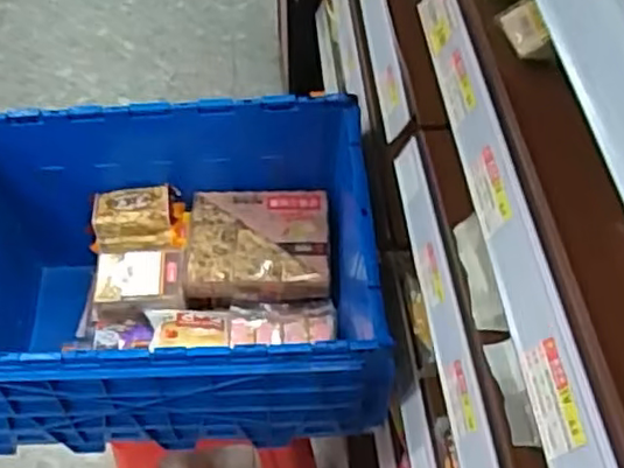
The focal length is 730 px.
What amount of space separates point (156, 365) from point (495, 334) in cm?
37.5

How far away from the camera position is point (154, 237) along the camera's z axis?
3.635 feet

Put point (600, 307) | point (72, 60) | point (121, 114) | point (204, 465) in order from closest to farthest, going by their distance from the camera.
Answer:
point (600, 307) → point (121, 114) → point (204, 465) → point (72, 60)

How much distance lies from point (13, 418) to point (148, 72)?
1.580 metres

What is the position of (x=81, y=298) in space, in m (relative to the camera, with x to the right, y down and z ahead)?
(-0.375, 0.104, 1.165)

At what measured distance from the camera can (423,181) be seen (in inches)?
30.41

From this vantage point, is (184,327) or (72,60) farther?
(72,60)

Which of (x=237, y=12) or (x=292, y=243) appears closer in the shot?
(x=292, y=243)

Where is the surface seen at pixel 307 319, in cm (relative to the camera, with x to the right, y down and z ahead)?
(-0.7, 12.2, 105.7)

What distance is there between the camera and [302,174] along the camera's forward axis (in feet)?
3.675

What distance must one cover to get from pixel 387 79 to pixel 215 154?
0.307 m

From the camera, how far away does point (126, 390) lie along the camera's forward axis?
83.5 cm

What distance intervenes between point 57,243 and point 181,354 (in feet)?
1.405

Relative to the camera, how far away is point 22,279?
1.087 m

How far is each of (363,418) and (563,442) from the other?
0.516 meters

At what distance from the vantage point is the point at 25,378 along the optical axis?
2.646 ft

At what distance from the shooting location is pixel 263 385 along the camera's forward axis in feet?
2.767

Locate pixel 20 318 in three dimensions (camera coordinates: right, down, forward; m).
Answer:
(-0.431, 0.125, 1.053)

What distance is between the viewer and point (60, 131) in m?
1.046

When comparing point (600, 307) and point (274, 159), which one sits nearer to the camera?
point (600, 307)

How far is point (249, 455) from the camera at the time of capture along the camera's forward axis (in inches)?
60.62

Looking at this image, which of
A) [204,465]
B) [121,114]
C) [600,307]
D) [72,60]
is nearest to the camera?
[600,307]

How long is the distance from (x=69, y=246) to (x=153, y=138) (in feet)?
0.755
